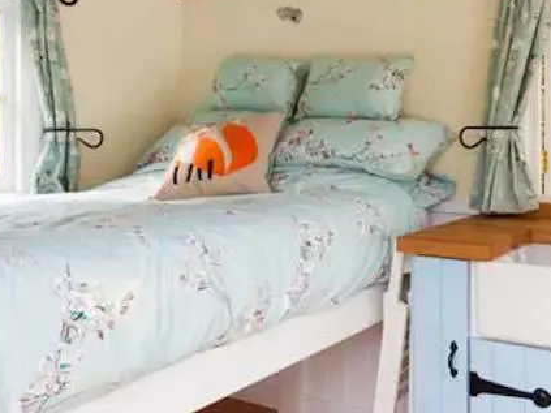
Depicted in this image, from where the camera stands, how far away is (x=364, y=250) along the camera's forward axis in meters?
2.30

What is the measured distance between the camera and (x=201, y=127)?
295 centimetres

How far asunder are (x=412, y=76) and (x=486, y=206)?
0.70 m

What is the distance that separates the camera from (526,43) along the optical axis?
2.38 metres

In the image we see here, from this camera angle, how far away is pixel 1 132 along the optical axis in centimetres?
328

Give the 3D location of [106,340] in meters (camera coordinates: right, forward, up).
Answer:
(-0.34, 1.58, -0.28)

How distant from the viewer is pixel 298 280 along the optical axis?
205cm

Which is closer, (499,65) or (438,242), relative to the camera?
(438,242)

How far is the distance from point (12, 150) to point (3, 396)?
6.70 ft

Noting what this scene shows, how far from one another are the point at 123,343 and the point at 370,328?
1591 mm

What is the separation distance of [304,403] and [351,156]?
1316 millimetres

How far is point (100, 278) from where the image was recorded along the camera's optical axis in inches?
62.5

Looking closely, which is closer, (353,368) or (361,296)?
(361,296)

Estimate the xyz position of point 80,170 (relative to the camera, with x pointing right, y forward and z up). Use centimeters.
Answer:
(-86, 336, 18)

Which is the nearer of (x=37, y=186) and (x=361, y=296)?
(x=361, y=296)

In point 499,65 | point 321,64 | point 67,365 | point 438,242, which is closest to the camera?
point 67,365

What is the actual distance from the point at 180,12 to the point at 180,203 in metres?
1.79

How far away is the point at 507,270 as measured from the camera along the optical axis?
6.35ft

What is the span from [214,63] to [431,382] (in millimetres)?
2135

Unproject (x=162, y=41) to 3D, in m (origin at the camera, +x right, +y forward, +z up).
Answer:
(-0.57, 3.70, 0.87)

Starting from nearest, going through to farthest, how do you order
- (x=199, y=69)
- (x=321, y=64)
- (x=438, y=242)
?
(x=438, y=242), (x=321, y=64), (x=199, y=69)

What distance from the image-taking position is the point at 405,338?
2422 millimetres

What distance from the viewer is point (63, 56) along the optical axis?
323 cm
